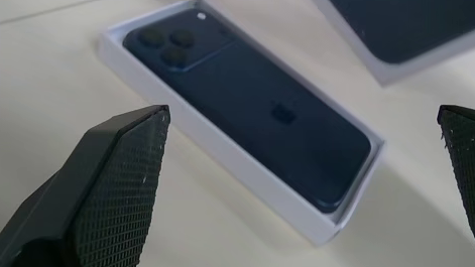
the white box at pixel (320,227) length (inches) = 7
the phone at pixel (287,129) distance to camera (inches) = 9
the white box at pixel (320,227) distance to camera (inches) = 8
